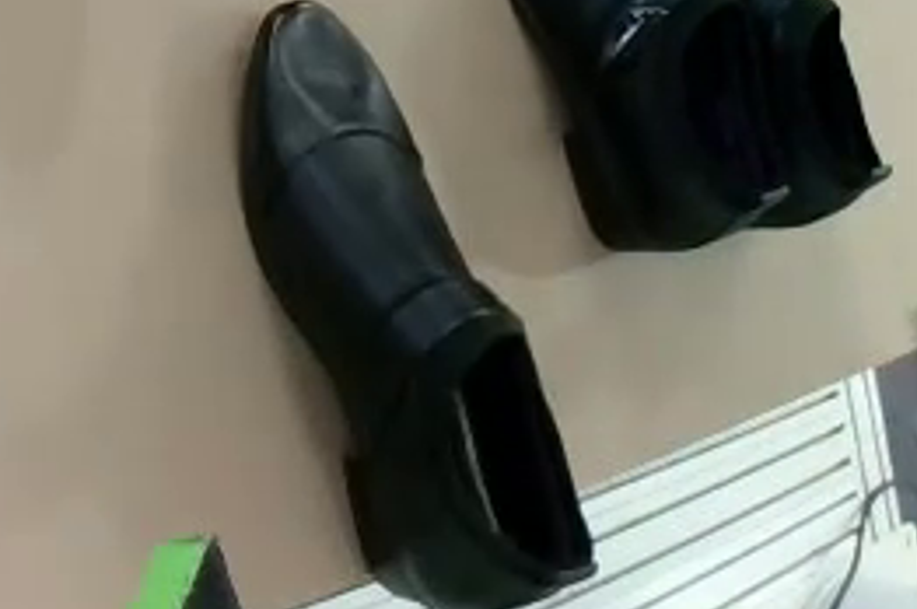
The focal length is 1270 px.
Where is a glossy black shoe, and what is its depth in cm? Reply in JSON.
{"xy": [463, 488], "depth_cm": 48.0}
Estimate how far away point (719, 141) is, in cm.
65.3
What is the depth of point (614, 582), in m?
0.840
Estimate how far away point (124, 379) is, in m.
0.480
